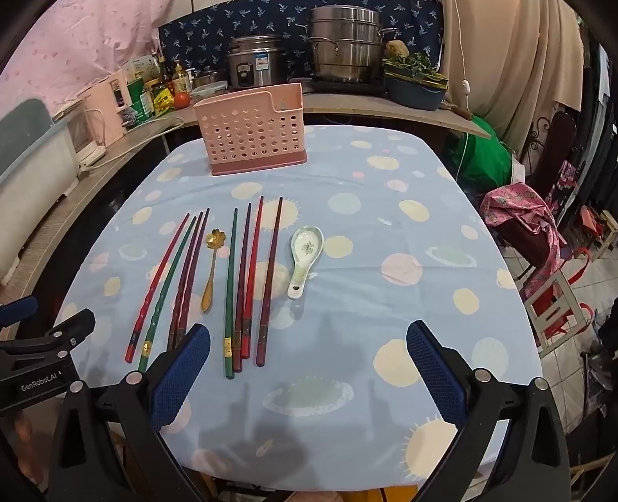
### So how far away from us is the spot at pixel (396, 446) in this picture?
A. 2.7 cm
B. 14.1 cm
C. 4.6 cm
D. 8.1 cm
B

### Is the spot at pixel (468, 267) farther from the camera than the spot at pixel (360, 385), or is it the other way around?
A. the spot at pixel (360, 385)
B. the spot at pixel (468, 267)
B

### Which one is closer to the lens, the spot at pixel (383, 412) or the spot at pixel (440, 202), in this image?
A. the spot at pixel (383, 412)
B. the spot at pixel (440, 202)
A

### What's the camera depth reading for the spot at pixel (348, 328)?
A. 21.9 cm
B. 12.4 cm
A

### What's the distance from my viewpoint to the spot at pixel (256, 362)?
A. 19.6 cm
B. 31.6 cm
A

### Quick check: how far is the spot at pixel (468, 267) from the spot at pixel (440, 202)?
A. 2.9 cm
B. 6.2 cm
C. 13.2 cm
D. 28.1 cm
C

